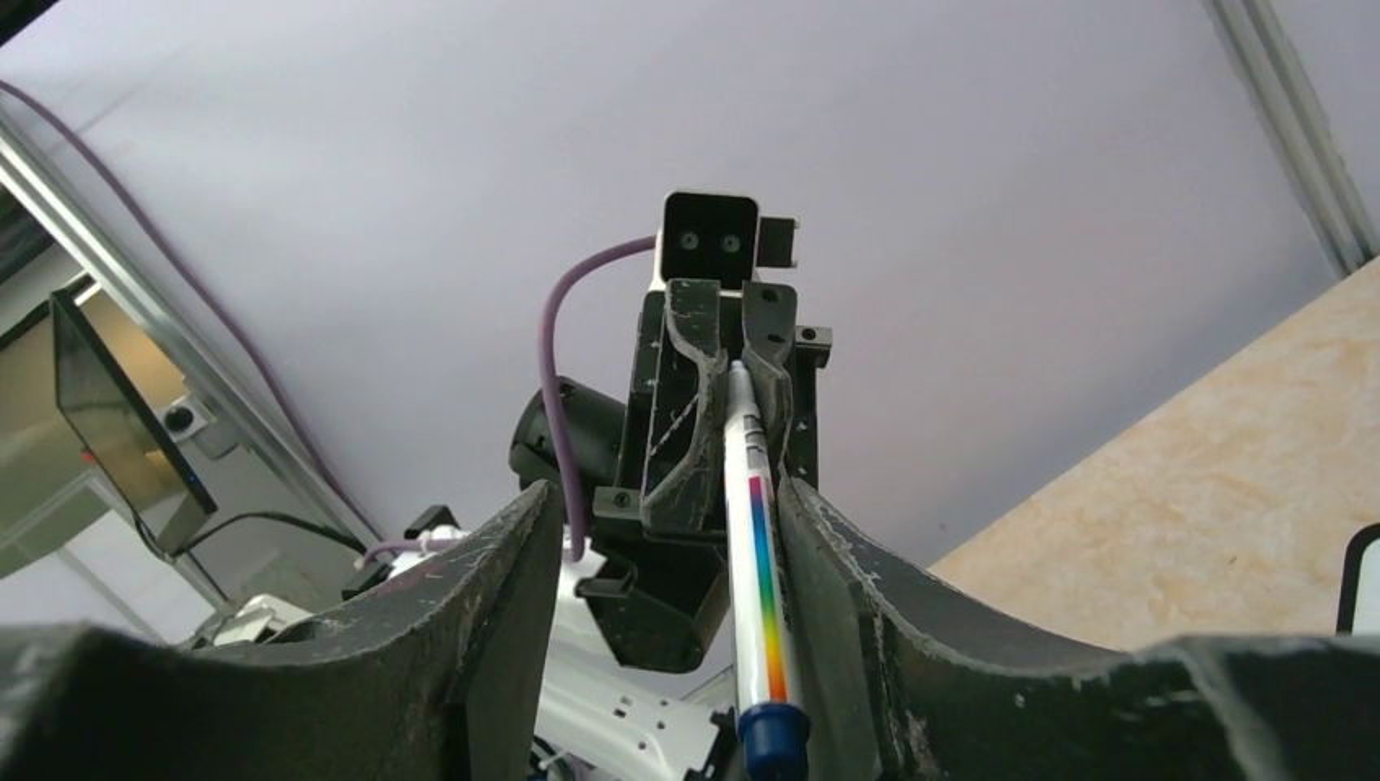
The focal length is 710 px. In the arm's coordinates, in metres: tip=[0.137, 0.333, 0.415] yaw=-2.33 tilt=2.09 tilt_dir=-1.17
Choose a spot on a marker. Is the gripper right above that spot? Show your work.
Marker: at (773, 723)
Going straight down, the gripper lands: below the image
Error right in the image ~ 0.006 m
Error up in the image ~ -0.057 m, after correcting for the viewing angle (in raw pixels, the point is above the landing spot)
Image right, in the arm's axes = (cos(yaw), sin(yaw)) = (cos(-2.33), sin(-2.33)) = (-0.688, -0.725)
Image up, in the arm's axes = (-sin(yaw), cos(yaw)) = (0.725, -0.688)
Move = error right * image right + error up * image up = 0.006 * (-0.688, -0.725) + (-0.057) * (0.725, -0.688) = (-0.045, 0.035) m
New position = tip + move = (0.137, 0.333) + (-0.045, 0.035) = (0.092, 0.368) m
Length of the move = sqrt((-0.045)**2 + 0.035**2) = 0.057 m
Lined up (within 0.02 m)? 0.057 >= 0.02, so no
